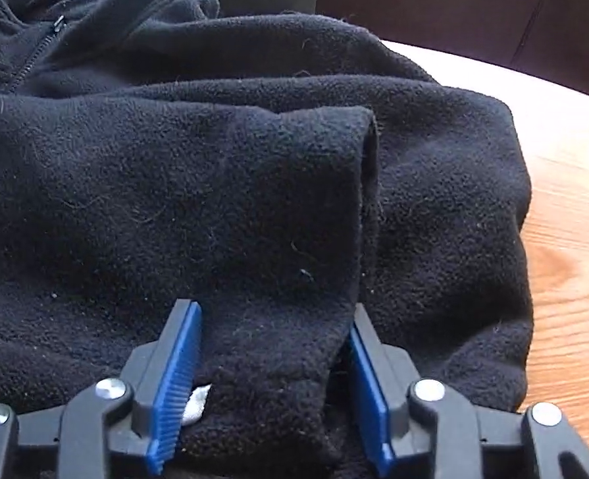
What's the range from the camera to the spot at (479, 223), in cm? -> 13.8 centimeters
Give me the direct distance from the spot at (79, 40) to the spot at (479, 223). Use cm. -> 24.6 centimeters
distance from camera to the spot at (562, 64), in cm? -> 106.3 centimeters
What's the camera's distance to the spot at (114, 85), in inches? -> 7.9 inches
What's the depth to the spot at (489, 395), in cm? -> 11.0 centimeters
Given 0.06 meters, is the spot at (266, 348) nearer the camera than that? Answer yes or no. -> no
